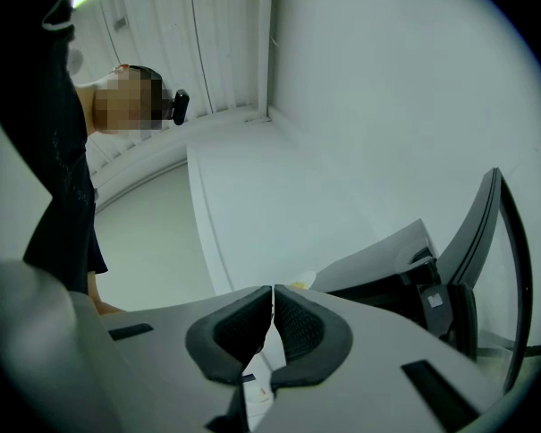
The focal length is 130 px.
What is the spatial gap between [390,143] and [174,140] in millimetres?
2009

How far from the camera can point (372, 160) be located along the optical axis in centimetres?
63.9

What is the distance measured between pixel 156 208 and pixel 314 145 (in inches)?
63.95

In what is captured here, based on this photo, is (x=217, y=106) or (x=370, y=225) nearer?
(x=370, y=225)

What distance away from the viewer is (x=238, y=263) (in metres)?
0.794

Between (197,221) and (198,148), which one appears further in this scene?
(198,148)

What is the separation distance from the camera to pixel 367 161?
67.5cm

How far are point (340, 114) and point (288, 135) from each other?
0.693m

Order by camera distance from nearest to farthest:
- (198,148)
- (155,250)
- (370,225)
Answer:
(370,225) < (155,250) < (198,148)

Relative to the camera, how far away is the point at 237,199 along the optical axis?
1005 mm

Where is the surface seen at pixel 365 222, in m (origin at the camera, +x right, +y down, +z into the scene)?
(0.660, 0.037, 0.823)

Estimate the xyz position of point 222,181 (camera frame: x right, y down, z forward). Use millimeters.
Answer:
(-403, -295, 1088)

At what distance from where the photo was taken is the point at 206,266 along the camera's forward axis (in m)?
0.918

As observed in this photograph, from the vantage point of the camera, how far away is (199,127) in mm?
1380

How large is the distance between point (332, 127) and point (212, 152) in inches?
44.13

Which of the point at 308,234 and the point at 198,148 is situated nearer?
the point at 308,234

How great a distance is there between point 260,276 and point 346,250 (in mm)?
580

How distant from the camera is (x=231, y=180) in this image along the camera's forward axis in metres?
1.090

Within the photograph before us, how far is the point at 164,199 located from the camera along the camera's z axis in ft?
3.976

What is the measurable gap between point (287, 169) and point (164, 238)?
1236 mm

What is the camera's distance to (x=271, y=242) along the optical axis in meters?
0.851

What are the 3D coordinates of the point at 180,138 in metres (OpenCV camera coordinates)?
(-1.087, -0.941, 1.350)

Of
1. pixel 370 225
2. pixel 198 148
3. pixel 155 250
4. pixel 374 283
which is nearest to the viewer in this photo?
pixel 374 283
